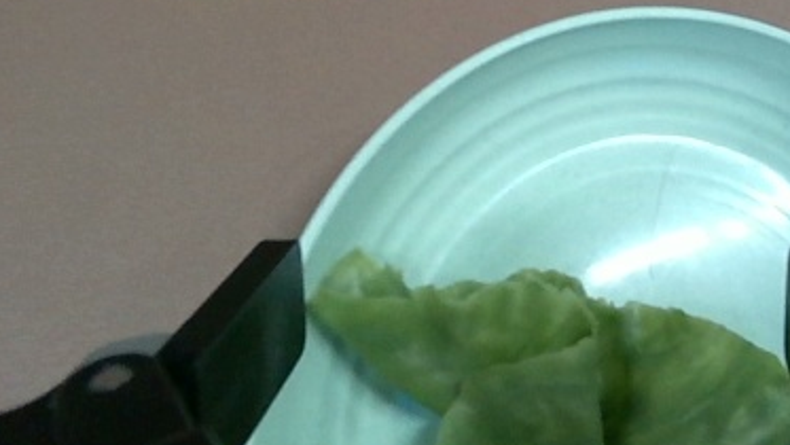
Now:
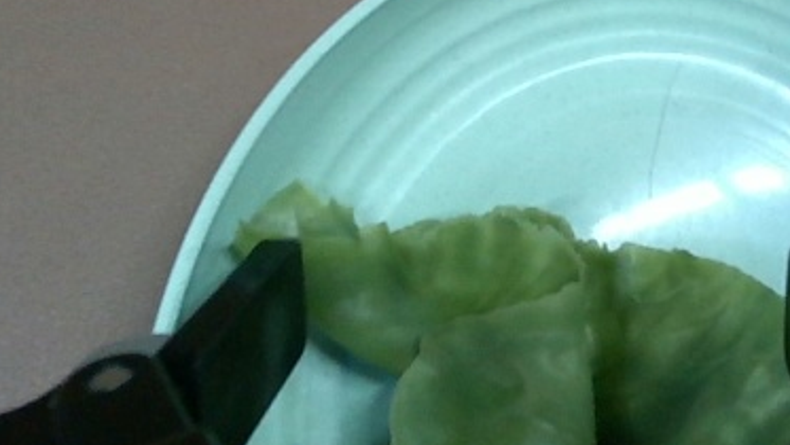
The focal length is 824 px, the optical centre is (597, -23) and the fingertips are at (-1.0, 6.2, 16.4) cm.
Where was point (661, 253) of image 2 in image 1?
[659, 310]
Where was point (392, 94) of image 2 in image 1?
[435, 172]
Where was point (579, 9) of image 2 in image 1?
[591, 97]
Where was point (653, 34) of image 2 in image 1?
[654, 118]
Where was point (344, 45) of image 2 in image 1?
[397, 134]
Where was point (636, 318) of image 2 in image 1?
[638, 366]
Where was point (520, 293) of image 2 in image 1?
[543, 345]
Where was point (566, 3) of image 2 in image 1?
[581, 92]
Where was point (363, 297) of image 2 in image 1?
[413, 348]
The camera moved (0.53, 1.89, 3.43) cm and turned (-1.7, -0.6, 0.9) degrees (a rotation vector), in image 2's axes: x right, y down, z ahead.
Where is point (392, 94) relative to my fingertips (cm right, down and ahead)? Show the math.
Match in image 1: (435, 172)
Lens distortion: small
Corrected for the turn = (435, 172) rotated by (1.7, 0.6, -0.9) degrees = (448, 148)
Disparity in x = 448 − 392 = 56 px
Pixels from centre = 448 − 597 = -149 px
Depth = (focal length × move right − pixels from centre × move ahead) ÷ disparity = (824 × 0.53 − (-149) × 3.43) ÷ 56 = (436.72 − (-511.07)) ÷ 56 = 947.79 ÷ 56 = 16.9 cm
Right of the camera = (x − centre x) × depth ÷ focal length = (392 − 597) × 16.9 ÷ 824 = -4.2 cm
Down from the camera = (y − centre y) × depth ÷ focal length = (94 − (-23)) × 16.9 ÷ 824 = 2.4 cm
From the fingertips = (right, down, depth) − fingertips = (-4.2, 2.4, 16.9) − (-1.0, 6.2, 16.4) = (-3.2, -3.8, 0.5) cm
Between the fingers? no
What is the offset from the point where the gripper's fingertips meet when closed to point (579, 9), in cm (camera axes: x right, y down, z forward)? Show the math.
Match in image 1: (591, 97)
Lens distortion: small
Corrected for the turn = (591, 97) rotated by (1.7, 0.6, -0.9) degrees = (601, 72)
Disparity in y = 72 − 9 = 63 px
Pixels from centre = 72 − (-23) = 95 px
Depth = (focal length × move down − pixels from centre × move ahead) ÷ disparity = (824 × 1.89 − 95 × 3.43) ÷ 63 = (1557.36 − 325.85) ÷ 63 = 1231.51 ÷ 63 = 19.5 cm
Right of the camera = (x − centre x) × depth ÷ focal length = (579 − 597) × 19.5 ÷ 824 = -0.4 cm
Down from the camera = (y − centre y) × depth ÷ focal length = (9 − (-23)) × 19.5 ÷ 824 = 0.8 cm
From the fingertips = (right, down, depth) − fingertips = (-0.4, 0.8, 19.5) − (-1.0, 6.2, 16.4) = (0.6, -5.4, 3.1) cm
Between the fingers? no
